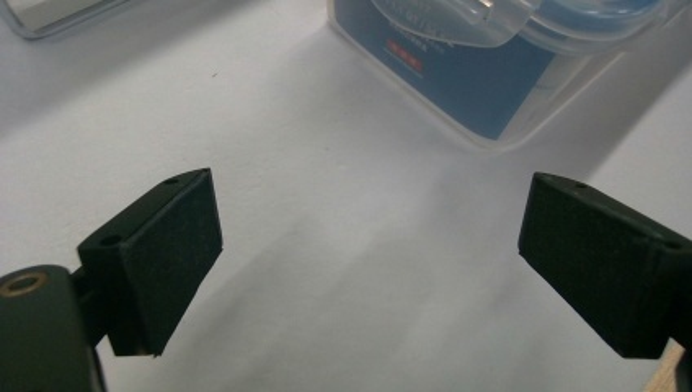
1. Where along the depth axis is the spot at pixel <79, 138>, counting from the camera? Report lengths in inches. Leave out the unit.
5.7
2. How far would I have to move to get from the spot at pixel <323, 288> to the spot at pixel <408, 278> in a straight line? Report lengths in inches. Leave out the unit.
1.2
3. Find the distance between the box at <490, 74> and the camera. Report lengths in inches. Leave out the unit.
4.9
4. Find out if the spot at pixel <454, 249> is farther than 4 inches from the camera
yes
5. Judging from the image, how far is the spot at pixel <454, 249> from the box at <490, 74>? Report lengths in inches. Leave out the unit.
2.5
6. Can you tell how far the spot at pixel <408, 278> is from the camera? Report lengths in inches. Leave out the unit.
4.8
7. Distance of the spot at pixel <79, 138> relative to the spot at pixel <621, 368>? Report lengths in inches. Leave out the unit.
8.5
